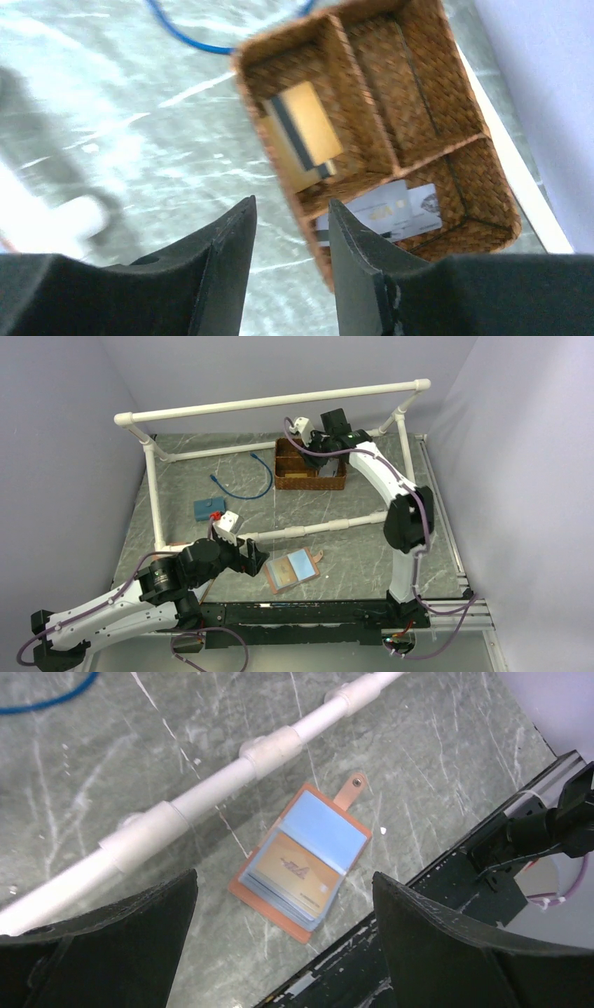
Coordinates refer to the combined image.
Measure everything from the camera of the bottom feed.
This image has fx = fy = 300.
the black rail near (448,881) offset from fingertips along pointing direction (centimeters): 14
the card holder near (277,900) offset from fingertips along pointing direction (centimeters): 7
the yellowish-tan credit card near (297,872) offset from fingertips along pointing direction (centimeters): 10
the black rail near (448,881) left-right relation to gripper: right
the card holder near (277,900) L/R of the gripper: left
